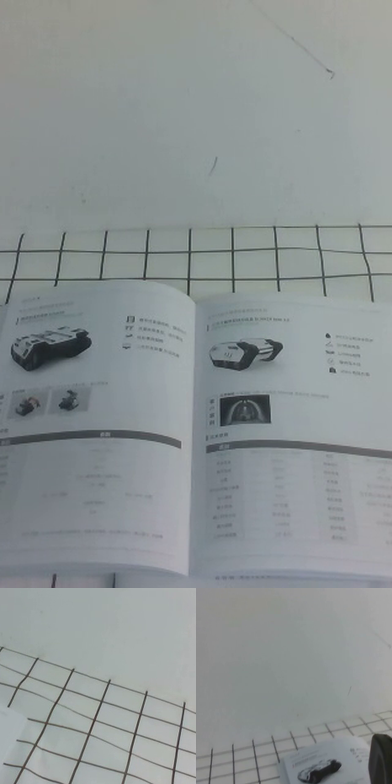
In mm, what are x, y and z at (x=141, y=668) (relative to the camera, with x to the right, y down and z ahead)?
(53, -21, 640)

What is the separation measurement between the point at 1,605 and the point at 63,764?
0.752ft

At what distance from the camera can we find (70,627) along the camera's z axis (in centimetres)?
62.5

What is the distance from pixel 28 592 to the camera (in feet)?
1.998

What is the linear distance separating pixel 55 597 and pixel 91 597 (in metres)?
0.043

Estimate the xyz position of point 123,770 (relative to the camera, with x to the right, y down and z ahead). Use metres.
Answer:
(0.026, 0.086, 0.524)

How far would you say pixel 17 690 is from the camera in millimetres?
591

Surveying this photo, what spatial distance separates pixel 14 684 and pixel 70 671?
0.085m

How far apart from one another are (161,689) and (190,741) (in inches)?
3.37

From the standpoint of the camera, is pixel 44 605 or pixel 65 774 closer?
pixel 65 774

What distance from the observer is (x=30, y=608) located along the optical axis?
62.1cm

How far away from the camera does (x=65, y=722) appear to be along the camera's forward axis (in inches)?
22.24

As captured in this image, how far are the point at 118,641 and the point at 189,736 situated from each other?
13.9cm

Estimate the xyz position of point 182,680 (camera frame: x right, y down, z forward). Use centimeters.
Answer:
(10.1, -0.5, 64.0)

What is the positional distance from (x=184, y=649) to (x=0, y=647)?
228mm

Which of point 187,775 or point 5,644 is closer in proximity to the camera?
point 187,775

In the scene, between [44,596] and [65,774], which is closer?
[65,774]

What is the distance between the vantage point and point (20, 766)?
0.488 metres

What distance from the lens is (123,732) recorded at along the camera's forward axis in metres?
0.577

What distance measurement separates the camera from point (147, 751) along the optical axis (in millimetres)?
560

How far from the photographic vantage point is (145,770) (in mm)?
532
